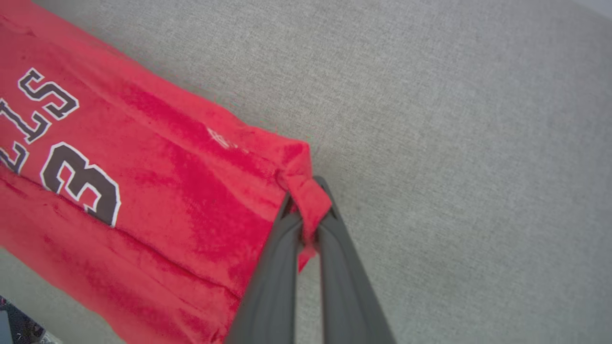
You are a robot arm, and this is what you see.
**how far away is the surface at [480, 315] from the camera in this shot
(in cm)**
16 cm

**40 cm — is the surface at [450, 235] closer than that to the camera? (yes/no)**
Yes

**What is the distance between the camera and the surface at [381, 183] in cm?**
17 cm

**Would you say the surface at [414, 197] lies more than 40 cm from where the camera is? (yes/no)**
No

